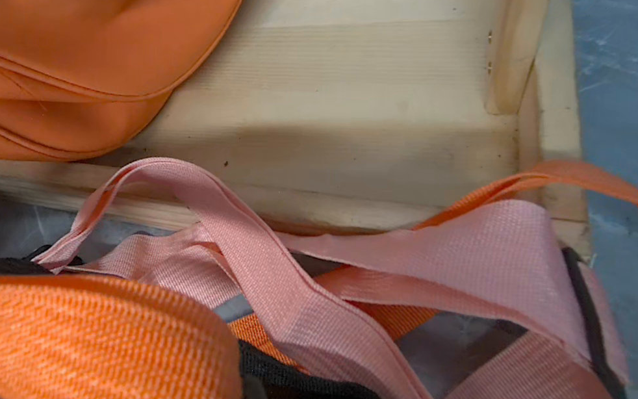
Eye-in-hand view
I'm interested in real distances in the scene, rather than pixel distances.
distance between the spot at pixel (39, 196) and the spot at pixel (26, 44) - 13.2 cm
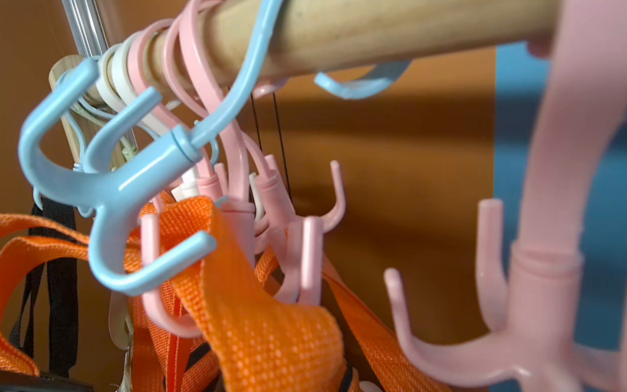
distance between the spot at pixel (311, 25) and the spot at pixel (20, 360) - 20.5 cm
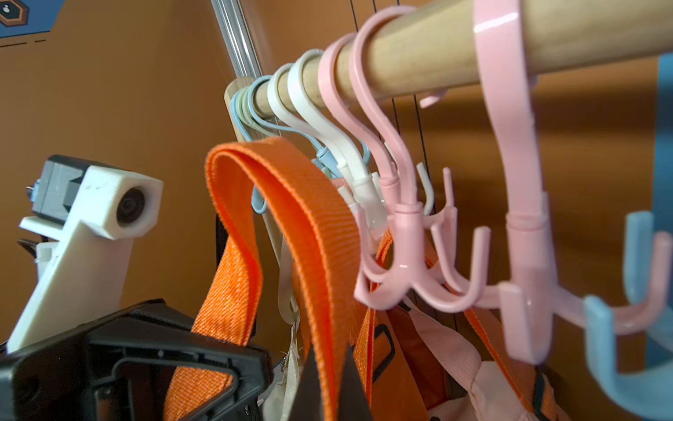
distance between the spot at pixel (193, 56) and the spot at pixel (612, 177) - 67.2 cm
